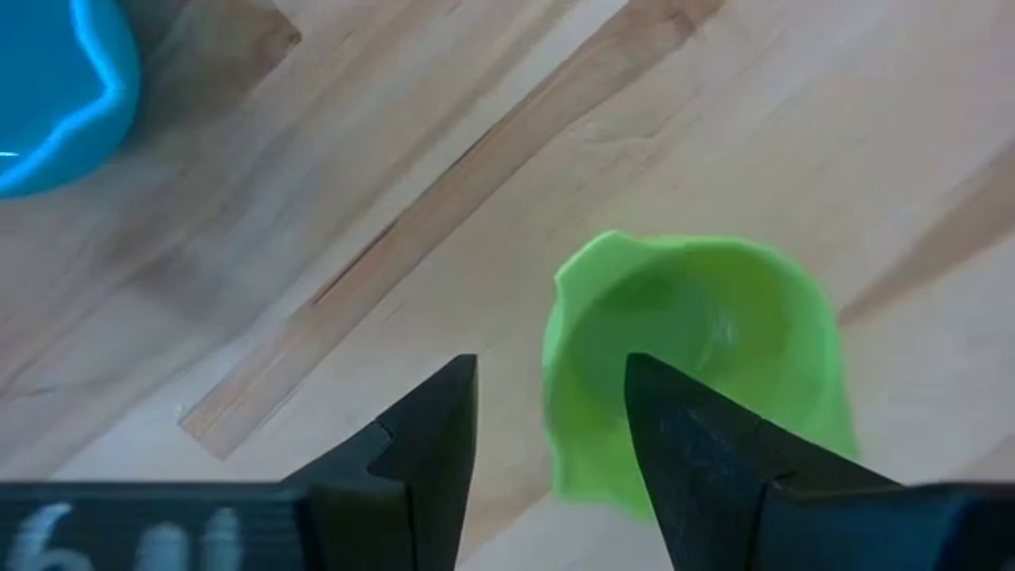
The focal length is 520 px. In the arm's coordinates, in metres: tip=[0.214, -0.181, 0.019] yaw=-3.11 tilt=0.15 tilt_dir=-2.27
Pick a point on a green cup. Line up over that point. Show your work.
Green cup: pixel (703, 300)
Where the gripper would land: (558, 379)
Error right in the image ≈ 0.040 m
Error up in the image ≈ 0.011 m
Image right, in the arm's axes = (cos(yaw), sin(yaw)) = (cos(-3.11), sin(-3.11)) = (-1.000, -0.032)
Image up, in the arm's axes = (-sin(yaw), cos(yaw)) = (0.032, -1.000)
Move = error right · image right + error up · image up = 0.040 · (-1.000, -0.032) + 0.011 · (0.032, -1.000) = (-0.040, -0.012) m
Goal = tip + move = (0.214, -0.181) + (-0.040, -0.012) = (0.174, -0.193) m
Distance to move = √((-0.040)² + (-0.012)²) = 0.042 m
Lined up already (within 0.02 m)? 0.042 ≥ 0.02, so no
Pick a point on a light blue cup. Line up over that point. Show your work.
Light blue cup: pixel (72, 62)
Where the gripper would land: (558, 379)
Error right in the image ≈ -0.105 m
Error up in the image ≈ 0.067 m
Image right, in the arm's axes = (cos(yaw), sin(yaw)) = (cos(-3.11), sin(-3.11)) = (-1.000, -0.032)
Image up, in the arm's axes = (-sin(yaw), cos(yaw)) = (0.032, -1.000)
Move = error right · image right + error up · image up = -0.105 · (-1.000, -0.032) + 0.067 · (0.032, -1.000) = (0.107, -0.064) m
Goal = tip + move = (0.214, -0.181) + (0.107, -0.064) = (0.321, -0.245) m
Distance to move = √(0.107² + (-0.064)²) = 0.125 m
Lined up already (within 0.02 m)? 0.125 ≥ 0.02, so no
